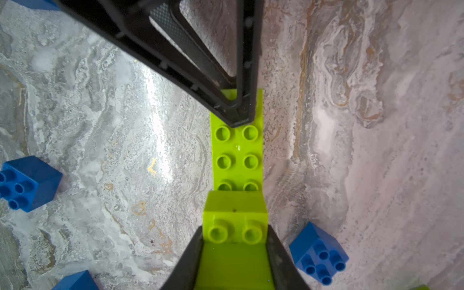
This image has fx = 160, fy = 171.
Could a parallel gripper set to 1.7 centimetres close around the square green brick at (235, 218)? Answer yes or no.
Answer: no
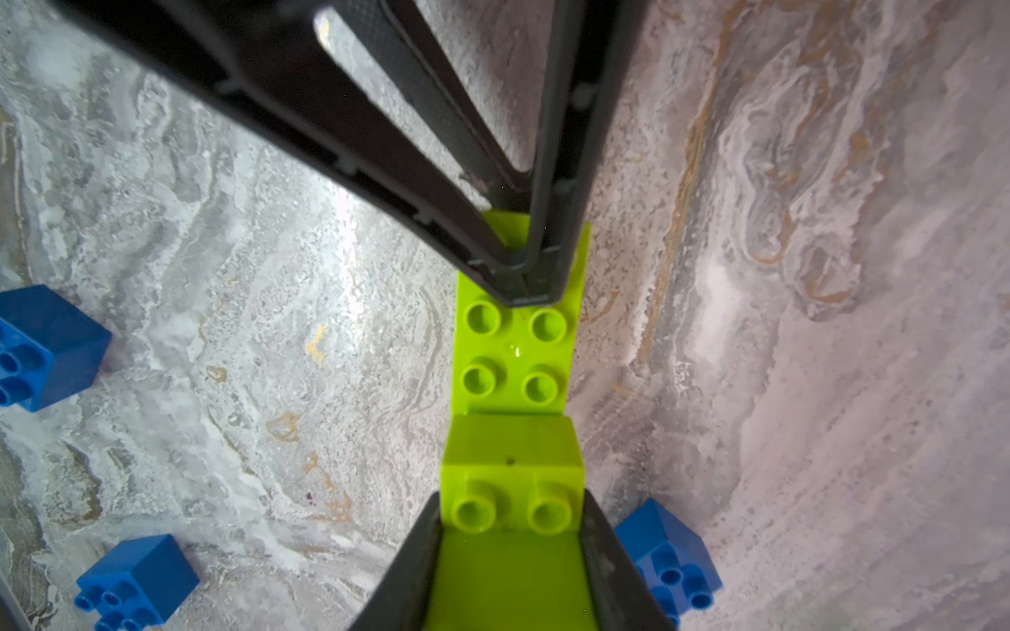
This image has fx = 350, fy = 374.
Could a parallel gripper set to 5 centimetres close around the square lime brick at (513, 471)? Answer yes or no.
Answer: yes
